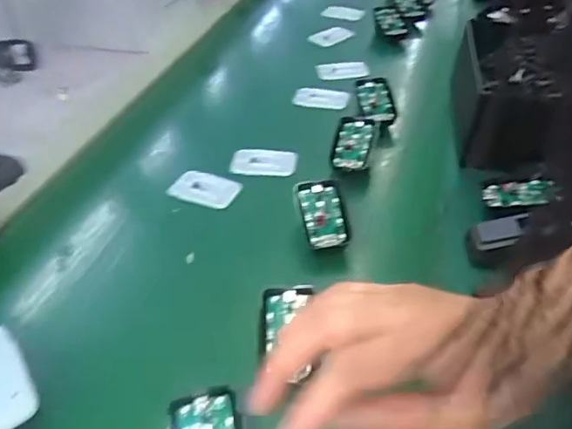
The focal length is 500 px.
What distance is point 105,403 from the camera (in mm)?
451

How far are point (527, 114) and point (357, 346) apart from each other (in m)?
0.384

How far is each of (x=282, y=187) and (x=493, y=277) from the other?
22.3cm

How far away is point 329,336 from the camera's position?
0.218 m

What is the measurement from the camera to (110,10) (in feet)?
2.331

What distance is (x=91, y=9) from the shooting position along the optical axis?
0.717m

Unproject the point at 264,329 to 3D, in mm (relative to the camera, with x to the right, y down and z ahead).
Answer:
(-15, 83, 358)

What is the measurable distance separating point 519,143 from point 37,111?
1.873 feet

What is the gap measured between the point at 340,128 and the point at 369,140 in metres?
0.035

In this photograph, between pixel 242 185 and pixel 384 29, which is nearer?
pixel 242 185

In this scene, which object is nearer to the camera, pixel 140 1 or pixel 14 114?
pixel 14 114

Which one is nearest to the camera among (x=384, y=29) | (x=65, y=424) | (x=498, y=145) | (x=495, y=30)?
(x=65, y=424)

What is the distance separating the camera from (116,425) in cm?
45.1

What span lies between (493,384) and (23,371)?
0.948 ft

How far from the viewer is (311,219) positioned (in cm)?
44.3

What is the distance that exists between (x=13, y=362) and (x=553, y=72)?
1.765 ft

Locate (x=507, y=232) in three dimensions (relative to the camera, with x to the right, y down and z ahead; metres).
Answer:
(0.184, 0.015, 0.411)

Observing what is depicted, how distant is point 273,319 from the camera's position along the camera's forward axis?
360mm

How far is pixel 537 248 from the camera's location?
0.401m

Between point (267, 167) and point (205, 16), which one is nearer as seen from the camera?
point (267, 167)

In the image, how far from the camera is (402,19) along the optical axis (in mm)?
805

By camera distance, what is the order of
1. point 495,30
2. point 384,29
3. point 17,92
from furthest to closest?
point 384,29 → point 17,92 → point 495,30

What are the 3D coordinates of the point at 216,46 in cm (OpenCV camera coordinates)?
(-12.9, -31.3, 92.8)
